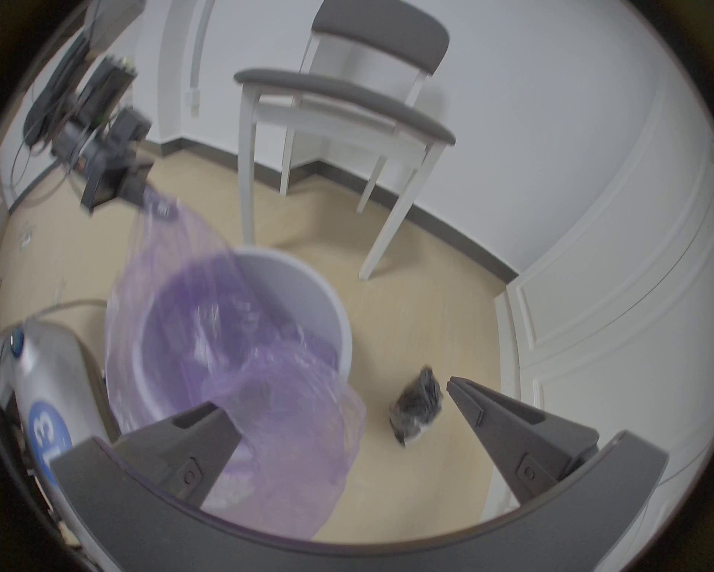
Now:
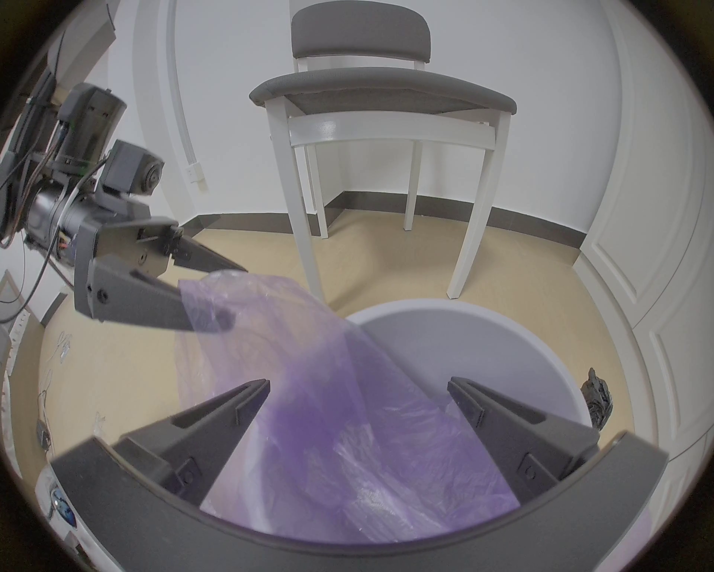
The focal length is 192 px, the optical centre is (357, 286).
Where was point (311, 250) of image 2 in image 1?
[250, 203]
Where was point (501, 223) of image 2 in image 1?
[446, 238]
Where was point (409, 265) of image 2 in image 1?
[340, 242]
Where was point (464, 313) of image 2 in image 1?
[300, 271]
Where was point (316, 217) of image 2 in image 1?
[280, 175]
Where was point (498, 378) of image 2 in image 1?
[318, 326]
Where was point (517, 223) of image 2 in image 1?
[460, 244]
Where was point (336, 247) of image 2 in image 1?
[288, 205]
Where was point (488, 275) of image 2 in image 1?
[404, 274]
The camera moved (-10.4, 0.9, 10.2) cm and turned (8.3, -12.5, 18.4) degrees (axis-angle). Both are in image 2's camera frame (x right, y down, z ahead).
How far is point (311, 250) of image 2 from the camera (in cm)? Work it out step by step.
Same point in image 1: (250, 203)
Lens distortion: too large to triangulate
Estimated depth ≈ 33.2 cm
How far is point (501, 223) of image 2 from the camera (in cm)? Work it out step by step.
Same point in image 1: (446, 238)
Lens distortion: too large to triangulate
Estimated depth ≈ 73.2 cm
